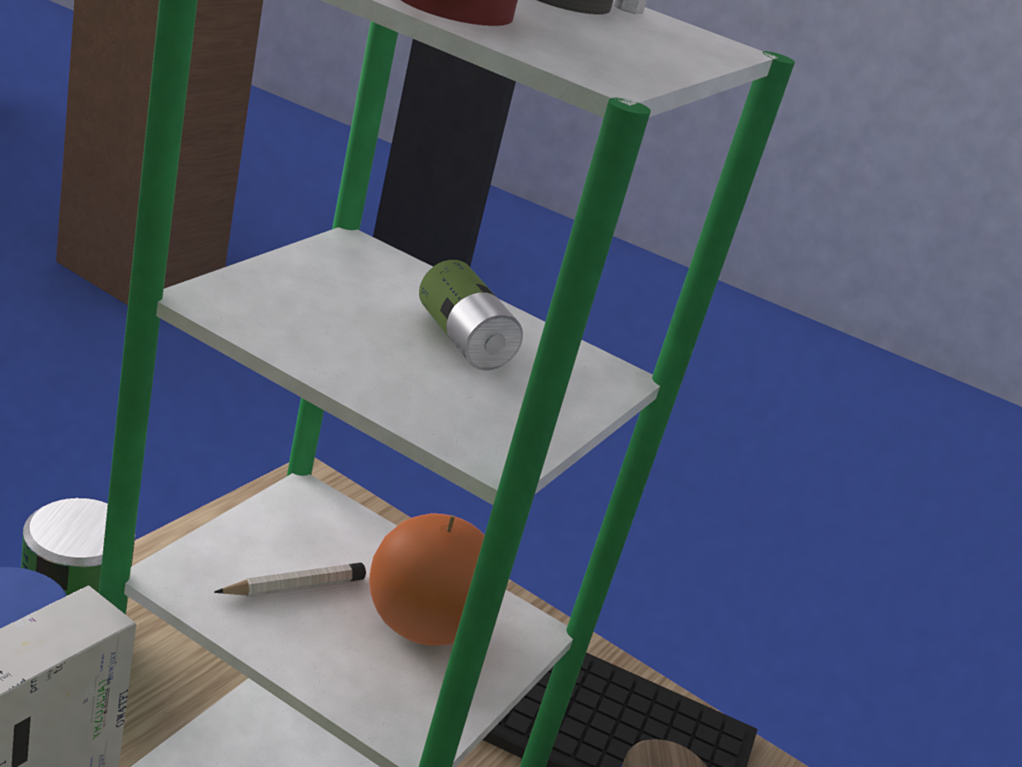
- Report the depth value at the battery at pixel x=470, y=314. (Unit: m) No need to be exact.
- Around 0.6 m.
- Estimate how far from the lens the pencil at pixel x=296, y=580 is. (Unit: m) No need to be exact.
- Around 0.7 m.
- i need the depth for the point at x=449, y=173
(Unit: m) No need to be exact.
- Around 3.1 m.
